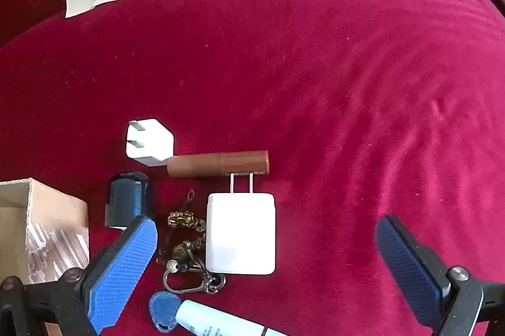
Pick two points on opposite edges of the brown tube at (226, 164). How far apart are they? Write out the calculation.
Real span ≈ 7.2 cm
Edges: (166, 167), (269, 162)
Apparent span = √((269 - 166)² + (167 - 162)²) = 103 px
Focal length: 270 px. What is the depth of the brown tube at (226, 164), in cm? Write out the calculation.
Distance = focal length · real span / apparent span = 270 · 7.2 / 103 = 18.9 cm
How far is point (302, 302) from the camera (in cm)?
15.2
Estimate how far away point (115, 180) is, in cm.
16.0
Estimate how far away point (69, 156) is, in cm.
19.5
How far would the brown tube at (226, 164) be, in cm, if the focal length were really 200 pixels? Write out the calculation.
Distance = focal length · real span / apparent span = 200 · 7.2 / 103 = 14.0 cm
